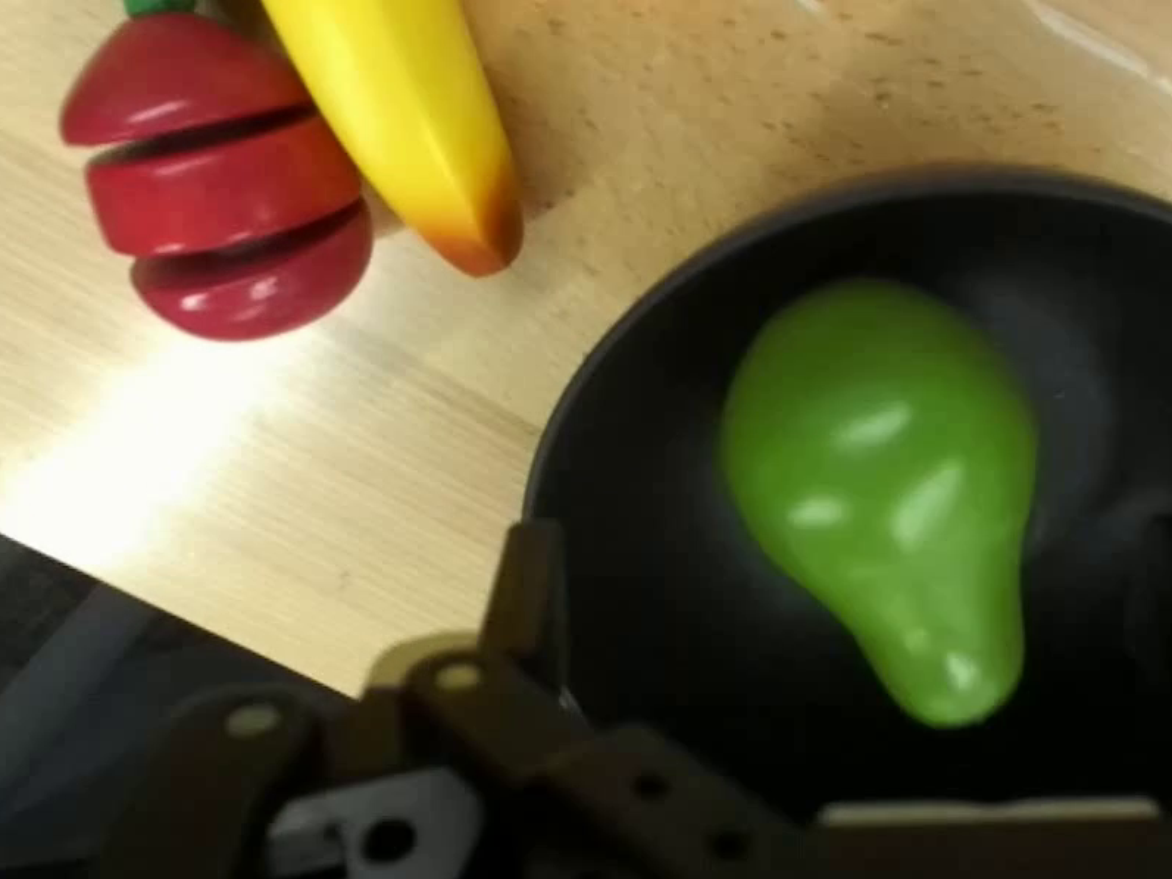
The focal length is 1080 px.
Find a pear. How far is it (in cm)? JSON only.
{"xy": [878, 427], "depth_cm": 20.1}
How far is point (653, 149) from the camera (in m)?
0.242
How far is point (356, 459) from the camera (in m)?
0.295
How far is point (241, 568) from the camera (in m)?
0.322
